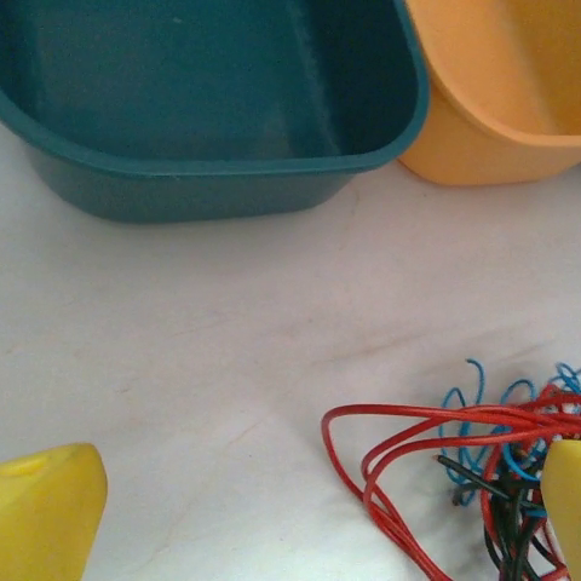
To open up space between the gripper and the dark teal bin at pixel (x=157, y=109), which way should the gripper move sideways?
Right.

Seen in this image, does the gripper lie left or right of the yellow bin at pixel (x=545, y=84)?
Left.

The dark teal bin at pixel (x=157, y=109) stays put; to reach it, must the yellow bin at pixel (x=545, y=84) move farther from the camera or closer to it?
Closer.

